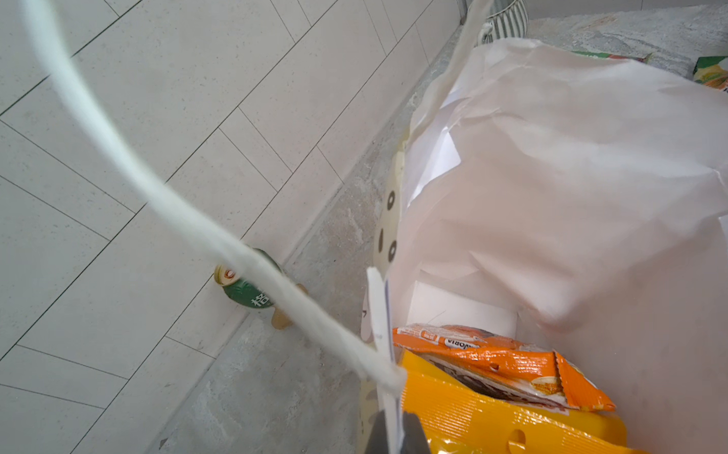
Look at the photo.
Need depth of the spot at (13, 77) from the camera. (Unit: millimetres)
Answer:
330 millimetres
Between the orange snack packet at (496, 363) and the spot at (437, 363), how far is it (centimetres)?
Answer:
4 centimetres
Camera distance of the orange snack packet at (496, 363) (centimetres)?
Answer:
22 centimetres
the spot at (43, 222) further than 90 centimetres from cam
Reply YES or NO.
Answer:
NO
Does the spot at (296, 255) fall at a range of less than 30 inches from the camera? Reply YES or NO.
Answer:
YES
